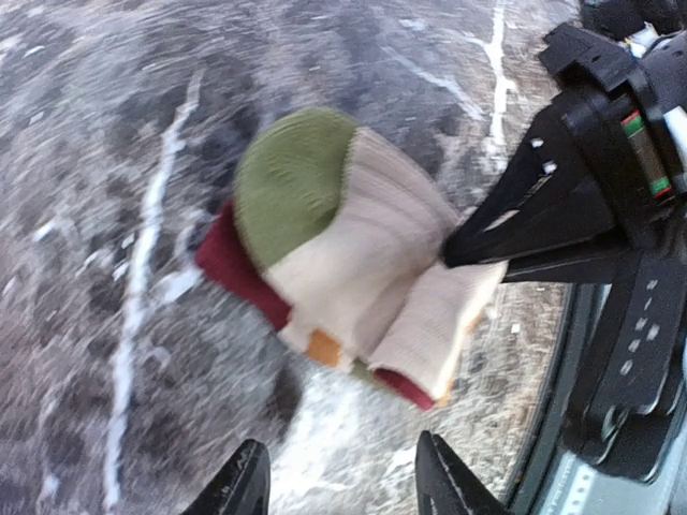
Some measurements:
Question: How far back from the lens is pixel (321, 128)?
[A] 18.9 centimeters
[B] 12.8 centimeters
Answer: B

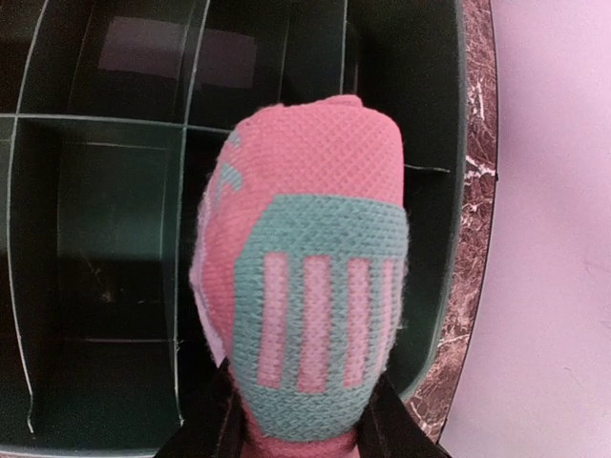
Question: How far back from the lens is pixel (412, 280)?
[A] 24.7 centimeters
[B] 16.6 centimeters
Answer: B

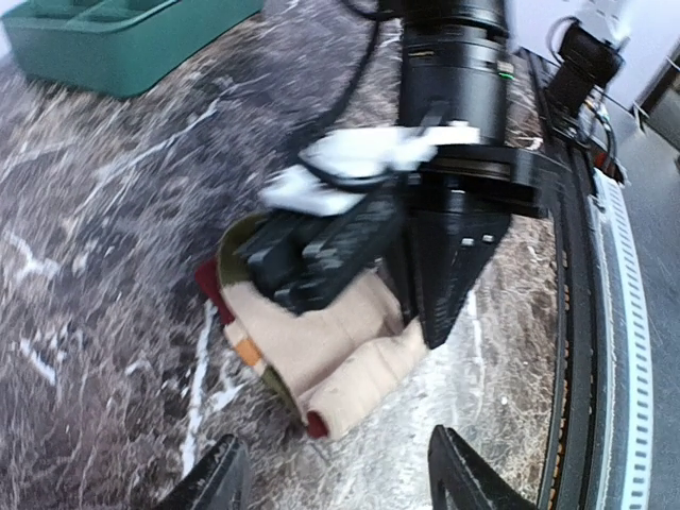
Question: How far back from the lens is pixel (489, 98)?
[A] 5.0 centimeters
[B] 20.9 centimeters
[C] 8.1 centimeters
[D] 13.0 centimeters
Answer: D

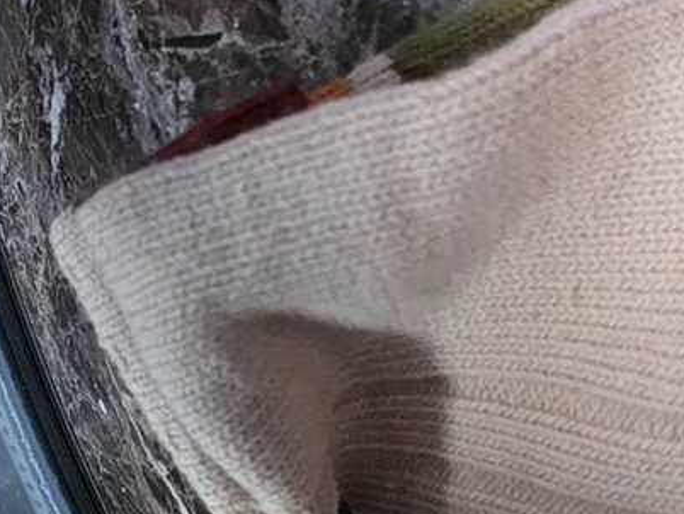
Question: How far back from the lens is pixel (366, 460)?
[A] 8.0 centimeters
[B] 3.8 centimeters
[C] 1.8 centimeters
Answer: A

